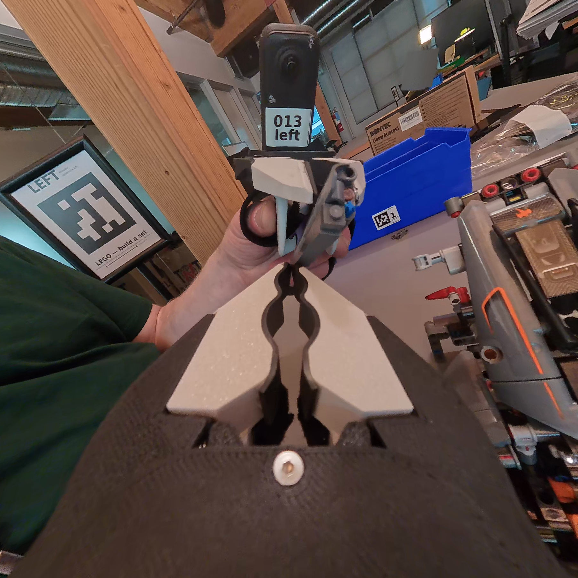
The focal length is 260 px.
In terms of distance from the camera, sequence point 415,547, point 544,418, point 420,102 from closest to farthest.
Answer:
point 415,547 < point 544,418 < point 420,102

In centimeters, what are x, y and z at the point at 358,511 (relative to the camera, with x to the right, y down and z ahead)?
(1.2, 3.8, 4.4)

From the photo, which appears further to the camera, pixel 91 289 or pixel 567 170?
pixel 91 289

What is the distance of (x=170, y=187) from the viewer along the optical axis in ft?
2.120

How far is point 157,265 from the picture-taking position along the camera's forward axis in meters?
2.955

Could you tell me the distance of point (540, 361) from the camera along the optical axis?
10.6 cm

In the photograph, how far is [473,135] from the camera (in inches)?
24.23

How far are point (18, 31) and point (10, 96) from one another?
0.826 m

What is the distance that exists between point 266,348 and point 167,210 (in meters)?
0.715

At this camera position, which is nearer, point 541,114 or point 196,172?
point 541,114

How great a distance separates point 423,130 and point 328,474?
37.74 inches

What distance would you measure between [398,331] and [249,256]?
0.553 feet

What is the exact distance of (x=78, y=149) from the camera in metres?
0.633

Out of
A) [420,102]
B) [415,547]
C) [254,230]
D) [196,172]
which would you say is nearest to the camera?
[415,547]

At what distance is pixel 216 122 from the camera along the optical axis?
4.056 meters

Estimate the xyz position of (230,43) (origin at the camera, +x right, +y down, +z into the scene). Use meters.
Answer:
(-0.945, -3.999, 4.225)

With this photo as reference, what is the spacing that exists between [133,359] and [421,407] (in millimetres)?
316

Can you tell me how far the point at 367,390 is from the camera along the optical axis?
6.8 centimetres

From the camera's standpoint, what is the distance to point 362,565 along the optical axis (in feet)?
0.126

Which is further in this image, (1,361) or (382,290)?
(382,290)

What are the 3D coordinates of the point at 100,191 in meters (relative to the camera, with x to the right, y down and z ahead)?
(-0.488, -0.253, 0.673)

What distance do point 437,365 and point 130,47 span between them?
0.789 meters

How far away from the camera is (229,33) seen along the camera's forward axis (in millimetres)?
4114
